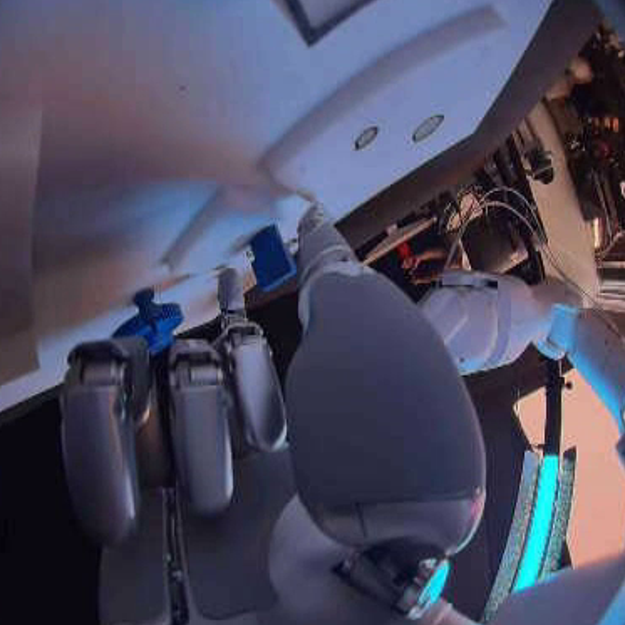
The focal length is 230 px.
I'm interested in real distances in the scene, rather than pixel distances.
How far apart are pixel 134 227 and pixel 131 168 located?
0.086ft

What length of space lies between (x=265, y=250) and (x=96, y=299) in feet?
0.316

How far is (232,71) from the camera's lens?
0.133ft

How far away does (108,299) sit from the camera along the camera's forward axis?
0.289ft

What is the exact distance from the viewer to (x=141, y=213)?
0.062m

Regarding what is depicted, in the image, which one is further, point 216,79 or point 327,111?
point 327,111

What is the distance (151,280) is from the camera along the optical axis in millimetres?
107

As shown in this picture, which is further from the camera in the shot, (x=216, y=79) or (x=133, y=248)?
(x=133, y=248)

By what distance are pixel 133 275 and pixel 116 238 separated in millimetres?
34

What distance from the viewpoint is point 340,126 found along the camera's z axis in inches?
3.05

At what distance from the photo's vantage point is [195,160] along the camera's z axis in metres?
0.059

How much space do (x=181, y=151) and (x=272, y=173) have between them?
0.042 m

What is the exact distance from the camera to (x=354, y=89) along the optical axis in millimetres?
66

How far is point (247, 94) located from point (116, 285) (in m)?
0.095

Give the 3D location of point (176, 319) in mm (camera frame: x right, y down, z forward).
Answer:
(-105, 4, 154)

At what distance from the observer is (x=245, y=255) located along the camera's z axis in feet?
0.486

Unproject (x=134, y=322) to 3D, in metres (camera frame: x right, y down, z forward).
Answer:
(-0.124, 0.005, 0.127)

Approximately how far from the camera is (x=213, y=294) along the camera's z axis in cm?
20.6

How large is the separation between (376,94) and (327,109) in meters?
0.019

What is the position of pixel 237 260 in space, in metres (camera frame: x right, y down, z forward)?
(-0.052, -0.029, 0.148)
